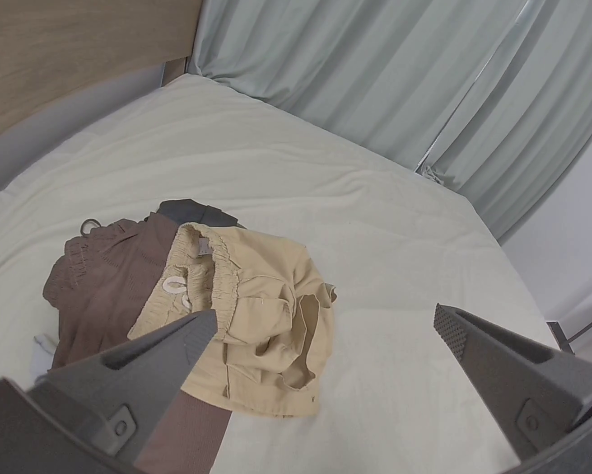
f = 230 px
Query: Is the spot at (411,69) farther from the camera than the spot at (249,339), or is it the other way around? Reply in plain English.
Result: The spot at (411,69) is deeper.
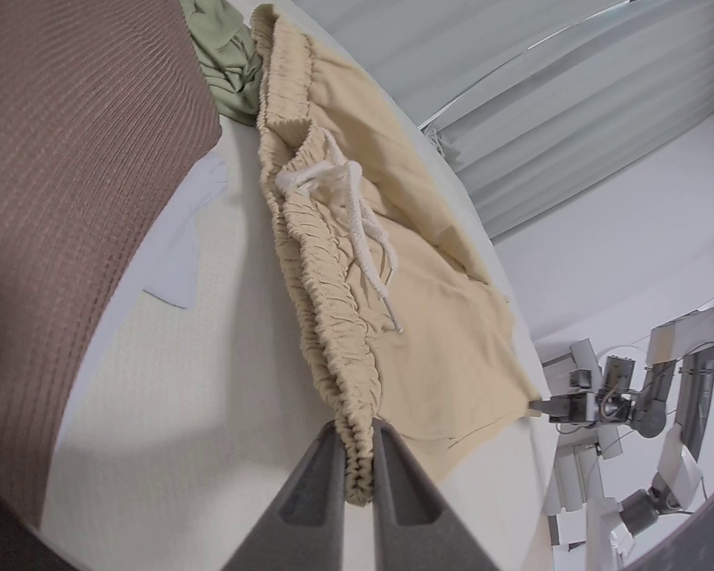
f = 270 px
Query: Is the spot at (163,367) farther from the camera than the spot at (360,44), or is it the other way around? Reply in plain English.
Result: The spot at (360,44) is deeper.
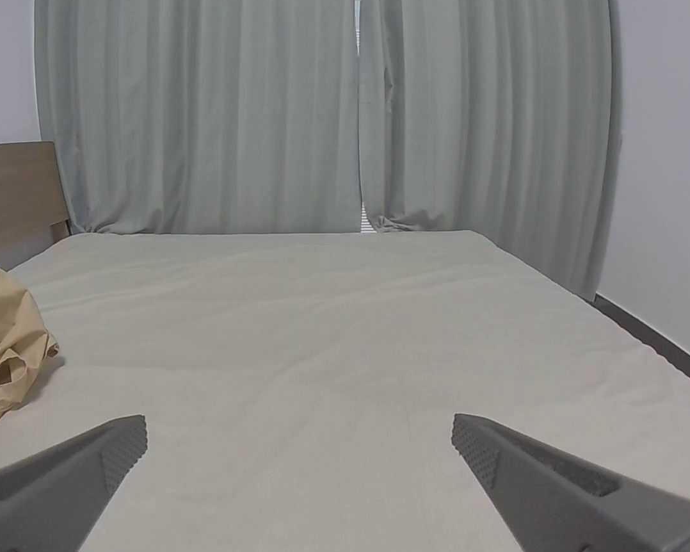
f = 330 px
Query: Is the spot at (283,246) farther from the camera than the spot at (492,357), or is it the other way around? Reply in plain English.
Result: The spot at (283,246) is deeper.
